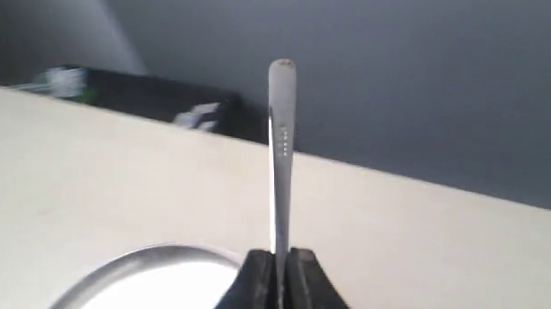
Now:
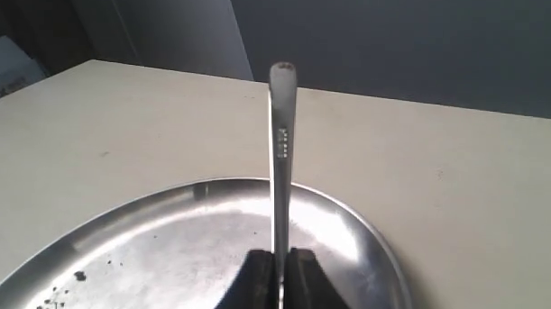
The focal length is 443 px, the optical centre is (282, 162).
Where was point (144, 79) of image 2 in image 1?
[57, 115]
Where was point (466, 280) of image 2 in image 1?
out of view
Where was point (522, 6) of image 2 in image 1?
[379, 40]
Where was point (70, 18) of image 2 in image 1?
out of view
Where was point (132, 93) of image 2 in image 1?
[49, 134]
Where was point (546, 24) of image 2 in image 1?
[397, 55]
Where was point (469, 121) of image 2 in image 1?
[334, 180]
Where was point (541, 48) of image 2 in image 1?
[395, 71]
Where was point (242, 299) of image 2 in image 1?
on the gripper
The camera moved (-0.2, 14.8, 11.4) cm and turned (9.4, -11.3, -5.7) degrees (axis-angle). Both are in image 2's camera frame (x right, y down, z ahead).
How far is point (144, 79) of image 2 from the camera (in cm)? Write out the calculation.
Same point in image 1: (57, 115)
Lens distortion: small
Corrected for the turn = (57, 115) rotated by (-9.4, 11.3, 5.7) degrees = (161, 173)
Parallax in y = 173 - 79 = 94 px
Pixels from centre = 173 - 162 = 11 px
Depth = (focal length * move down - pixels from centre * move ahead) / parallax = (443 * 14.8 - 11 * 11.4) / 94 = (6556.4 - 125.4) / 94 = 6431 / 94 = 68.4 cm
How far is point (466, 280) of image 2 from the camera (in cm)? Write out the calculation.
Same point in image 1: out of view, so can't triangulate
Depth ≈ 23.6 cm
